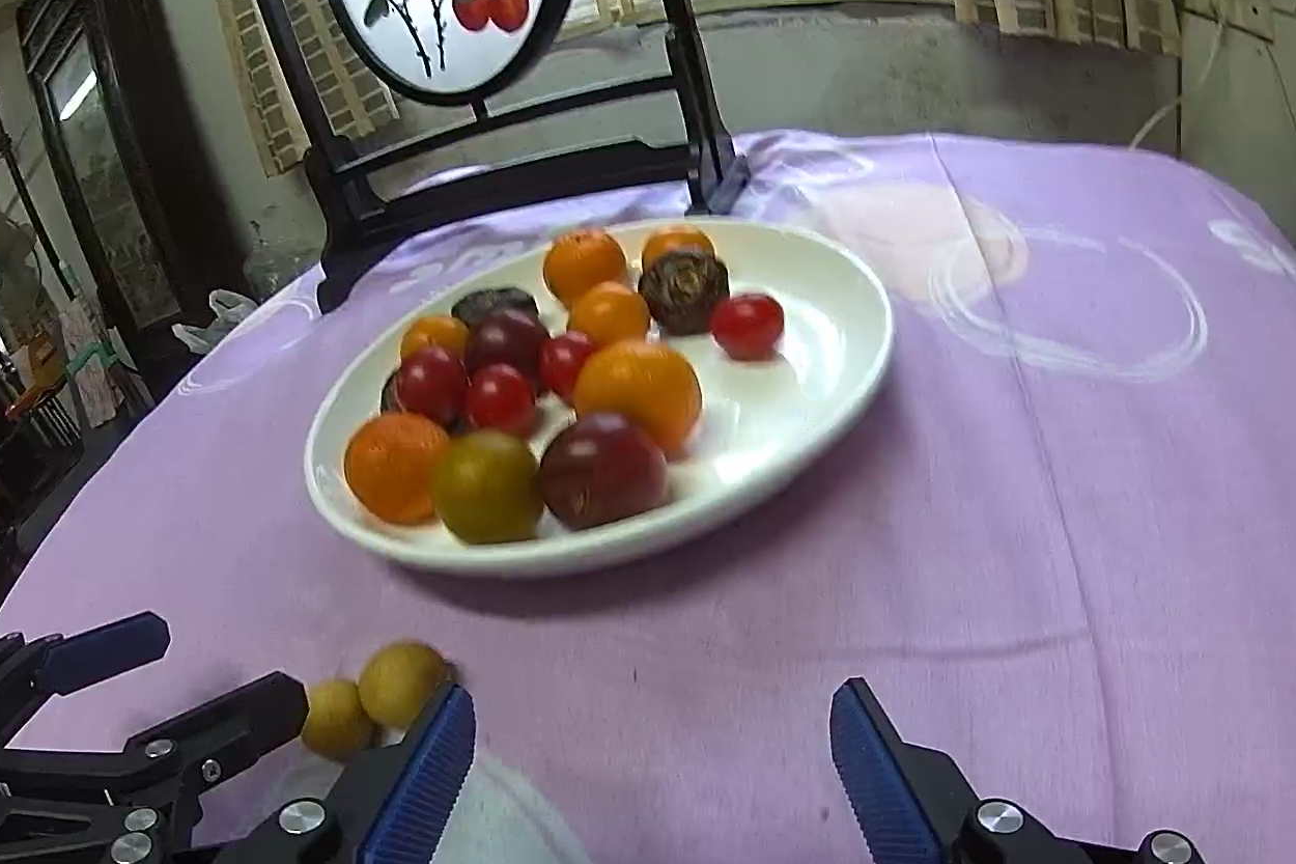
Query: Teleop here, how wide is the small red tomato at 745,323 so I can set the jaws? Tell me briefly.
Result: Around 3 centimeters across.
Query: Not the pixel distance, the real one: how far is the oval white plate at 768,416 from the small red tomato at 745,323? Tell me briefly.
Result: About 4 centimeters, straight-line.
